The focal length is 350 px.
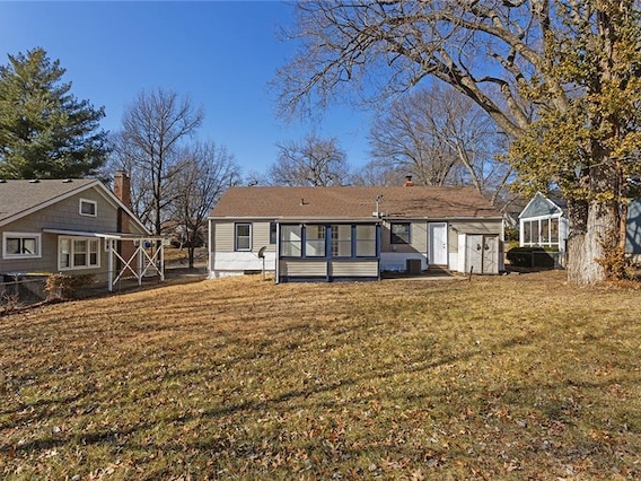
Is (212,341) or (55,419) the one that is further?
(212,341)

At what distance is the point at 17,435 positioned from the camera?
12.1 ft

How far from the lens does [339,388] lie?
4546 mm

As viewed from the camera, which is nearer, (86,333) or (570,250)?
(86,333)

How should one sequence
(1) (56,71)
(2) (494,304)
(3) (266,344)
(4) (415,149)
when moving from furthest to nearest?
(4) (415,149), (1) (56,71), (2) (494,304), (3) (266,344)

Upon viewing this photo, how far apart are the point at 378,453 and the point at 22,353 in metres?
6.39

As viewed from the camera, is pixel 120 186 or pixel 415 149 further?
pixel 415 149

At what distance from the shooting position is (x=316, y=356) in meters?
5.63

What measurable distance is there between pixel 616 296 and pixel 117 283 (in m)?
18.0

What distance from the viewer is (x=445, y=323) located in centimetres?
702

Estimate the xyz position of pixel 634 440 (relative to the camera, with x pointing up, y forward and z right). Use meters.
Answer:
(-1.90, 3.32, 2.98)

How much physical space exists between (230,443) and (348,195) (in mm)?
16918

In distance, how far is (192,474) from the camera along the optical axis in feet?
9.92

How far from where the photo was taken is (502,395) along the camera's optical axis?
13.9ft

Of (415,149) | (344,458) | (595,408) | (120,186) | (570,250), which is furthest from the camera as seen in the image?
(415,149)

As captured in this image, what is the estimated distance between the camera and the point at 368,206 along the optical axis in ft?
59.9

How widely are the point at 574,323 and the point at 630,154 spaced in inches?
219

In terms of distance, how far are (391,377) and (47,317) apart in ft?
28.7

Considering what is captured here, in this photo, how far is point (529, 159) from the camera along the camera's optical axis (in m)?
10.1

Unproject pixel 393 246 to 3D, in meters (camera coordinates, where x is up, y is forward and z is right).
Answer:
(-0.30, 16.86, 3.50)

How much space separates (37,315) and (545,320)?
11973 millimetres

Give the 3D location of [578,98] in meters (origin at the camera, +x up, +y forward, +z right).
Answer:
(3.82, 9.45, 6.95)

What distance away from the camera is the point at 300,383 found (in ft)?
15.5
